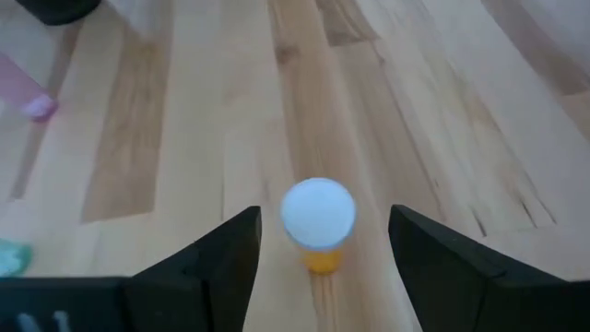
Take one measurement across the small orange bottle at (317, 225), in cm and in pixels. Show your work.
Actual size ≈ 2.4 cm
Edge pixels: (293, 240), (354, 205)
Size in pixels = sqrt((354 - 293)^2 + (240 - 205)^2) = 70 px
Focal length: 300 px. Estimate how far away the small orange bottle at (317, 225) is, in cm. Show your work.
Depth = focal length * actual size / size in pixels = 300 * 2.4 / 70 = 10.3 cm
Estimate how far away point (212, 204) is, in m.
0.18
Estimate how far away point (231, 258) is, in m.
0.07
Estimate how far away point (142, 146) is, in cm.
20.5
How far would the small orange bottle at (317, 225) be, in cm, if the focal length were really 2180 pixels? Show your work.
Depth = focal length * actual size / size in pixels = 2180 * 2.4 / 70 = 74.7 cm
